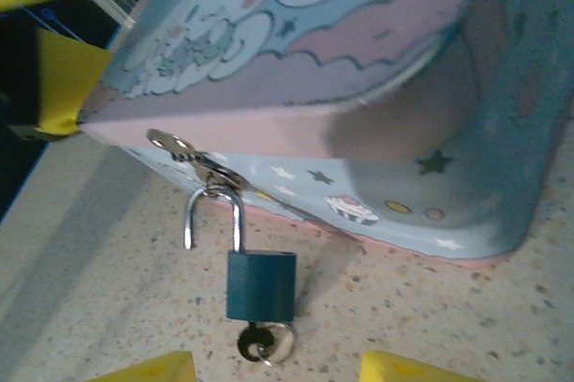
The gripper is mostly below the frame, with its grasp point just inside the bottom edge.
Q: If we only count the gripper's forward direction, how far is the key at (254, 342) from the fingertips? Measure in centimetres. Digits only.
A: 3
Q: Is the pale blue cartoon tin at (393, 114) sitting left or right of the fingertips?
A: right
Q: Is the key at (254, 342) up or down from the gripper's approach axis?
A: down
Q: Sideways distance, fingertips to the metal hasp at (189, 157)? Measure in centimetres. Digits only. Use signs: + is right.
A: -3
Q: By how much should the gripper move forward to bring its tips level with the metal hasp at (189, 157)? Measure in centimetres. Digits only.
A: 5
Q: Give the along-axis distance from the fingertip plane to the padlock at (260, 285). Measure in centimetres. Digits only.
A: 4
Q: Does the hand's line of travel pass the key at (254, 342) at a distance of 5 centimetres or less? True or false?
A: true
